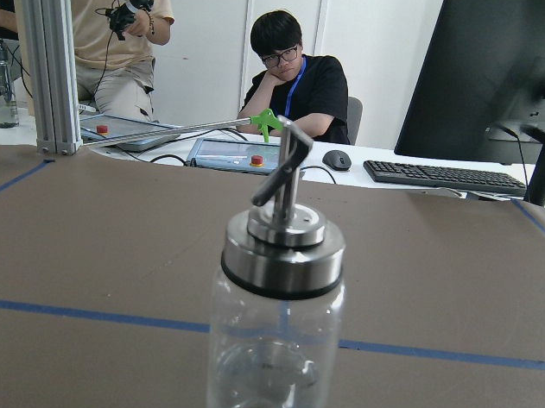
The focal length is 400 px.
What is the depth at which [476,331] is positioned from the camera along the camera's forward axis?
382mm

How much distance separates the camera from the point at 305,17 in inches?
92.17

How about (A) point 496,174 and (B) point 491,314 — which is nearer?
(B) point 491,314

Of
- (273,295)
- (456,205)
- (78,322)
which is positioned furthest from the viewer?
(456,205)

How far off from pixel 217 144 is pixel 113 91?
2.292 feet

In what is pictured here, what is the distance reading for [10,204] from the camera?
0.513 metres

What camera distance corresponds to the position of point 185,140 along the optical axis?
1213mm

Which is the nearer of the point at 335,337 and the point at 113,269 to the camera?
the point at 335,337

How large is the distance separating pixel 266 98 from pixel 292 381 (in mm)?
1578

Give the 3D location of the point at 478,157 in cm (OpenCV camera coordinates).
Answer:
(43.0, -9.8, 83.4)

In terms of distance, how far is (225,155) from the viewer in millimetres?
1028

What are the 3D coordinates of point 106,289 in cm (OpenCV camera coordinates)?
(-15.7, 8.1, 37.8)

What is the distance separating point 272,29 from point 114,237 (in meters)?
1.257

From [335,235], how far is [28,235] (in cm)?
41.4

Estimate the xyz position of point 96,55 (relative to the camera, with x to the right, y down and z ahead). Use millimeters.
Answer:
(-720, -608, 1629)

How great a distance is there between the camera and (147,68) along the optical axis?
1.732 m

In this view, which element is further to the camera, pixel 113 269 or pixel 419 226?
pixel 419 226

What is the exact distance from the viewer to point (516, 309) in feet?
1.384

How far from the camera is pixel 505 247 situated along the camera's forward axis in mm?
552

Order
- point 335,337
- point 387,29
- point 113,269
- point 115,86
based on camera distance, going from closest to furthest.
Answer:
1. point 335,337
2. point 113,269
3. point 115,86
4. point 387,29

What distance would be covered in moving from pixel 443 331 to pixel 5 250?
44.8cm

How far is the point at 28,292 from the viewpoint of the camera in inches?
14.25
